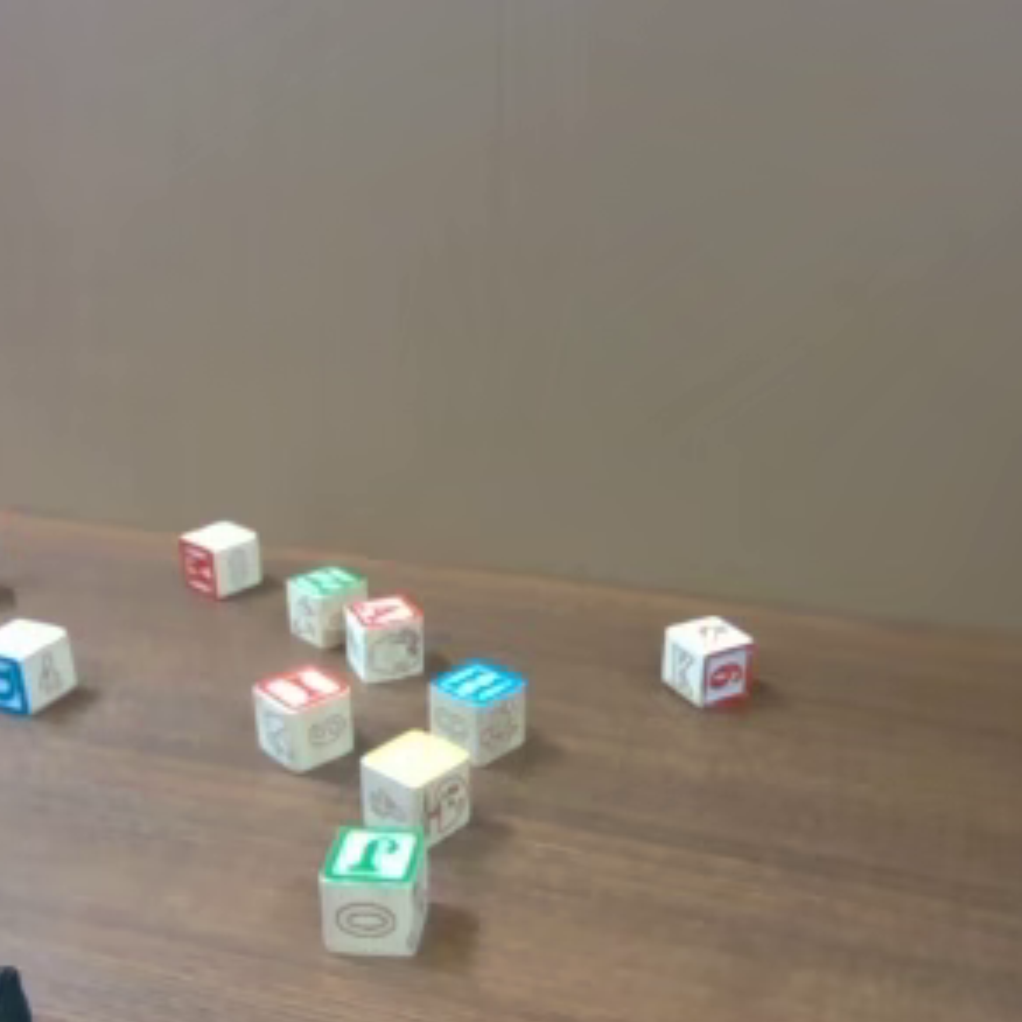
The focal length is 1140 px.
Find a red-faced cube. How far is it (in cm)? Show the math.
Position in the image: (705, 645)
Edges: (703, 705), (712, 618)
Apparent size = √((712 - 703)² + (705 - 618)²) = 87 px
True size ≈ 4.0 cm
Distance from the camera = focal length · true size / apparent size = 1140 · 4.0 / 87 = 52.4 cm
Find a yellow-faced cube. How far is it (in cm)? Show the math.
Position in the image: (418, 768)
Edges: (362, 789), (467, 789)
Apparent size = 467 - 362 = 105 px
True size ≈ 3.8 cm
Distance from the camera = focal length · true size / apparent size = 1140 · 3.8 / 105 = 41.3 cm
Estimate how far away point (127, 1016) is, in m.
0.338
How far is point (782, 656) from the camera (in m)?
0.573
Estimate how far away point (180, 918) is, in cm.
37.8
